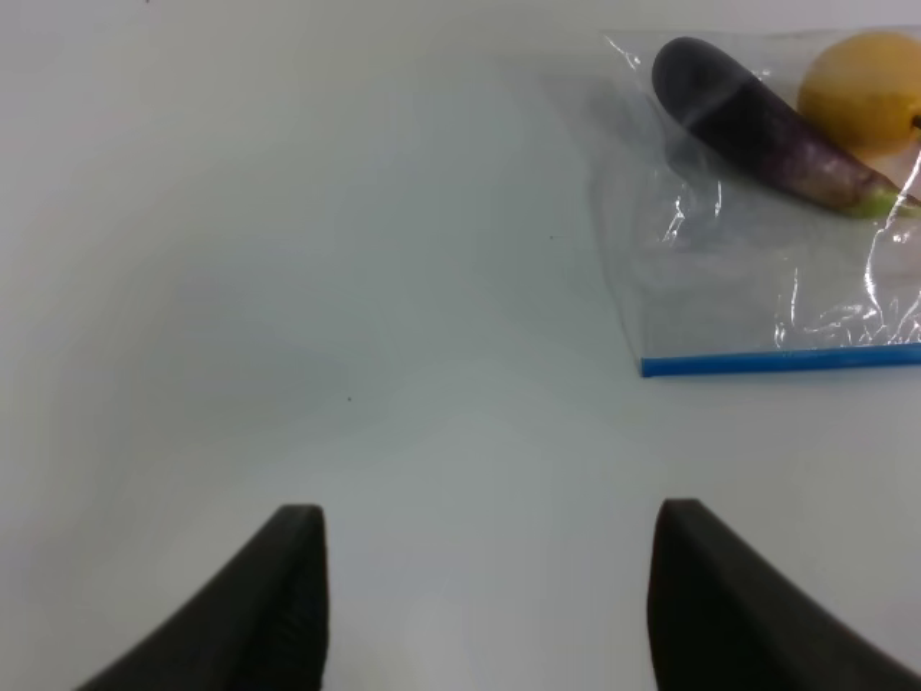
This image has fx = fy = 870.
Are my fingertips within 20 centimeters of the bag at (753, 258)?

nope

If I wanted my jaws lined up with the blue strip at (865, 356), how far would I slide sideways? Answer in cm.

17.7 centimeters right or so.

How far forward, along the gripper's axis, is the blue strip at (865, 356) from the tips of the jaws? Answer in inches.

10.3 inches from the fingertips.

